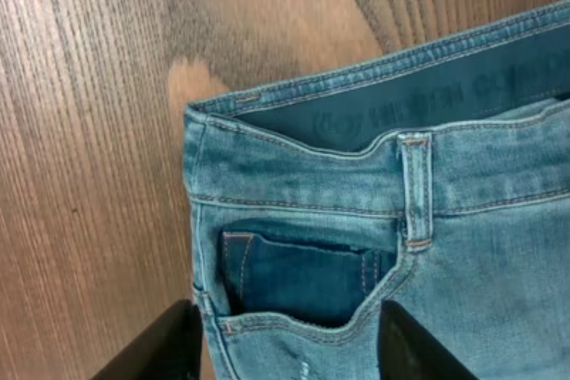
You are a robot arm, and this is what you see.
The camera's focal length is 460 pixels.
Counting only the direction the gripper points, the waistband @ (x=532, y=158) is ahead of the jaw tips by 107 millimetres.
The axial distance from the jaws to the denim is 103 millimetres.
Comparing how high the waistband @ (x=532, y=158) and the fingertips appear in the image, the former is higher.
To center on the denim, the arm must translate right.
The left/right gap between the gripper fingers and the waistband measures 104 millimetres to the right.
